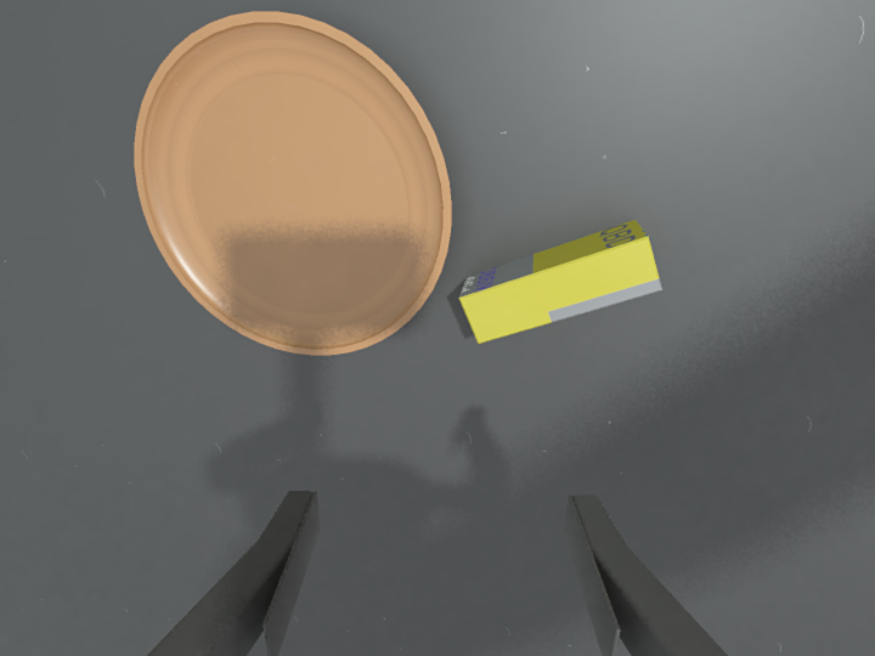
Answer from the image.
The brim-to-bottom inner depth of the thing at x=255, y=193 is 0.4 in.
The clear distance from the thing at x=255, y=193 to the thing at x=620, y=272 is 0.5 in.
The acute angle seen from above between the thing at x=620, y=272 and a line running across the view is 23 deg.
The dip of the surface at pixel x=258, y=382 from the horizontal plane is 0 deg.
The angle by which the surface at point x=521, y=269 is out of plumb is 0 deg.
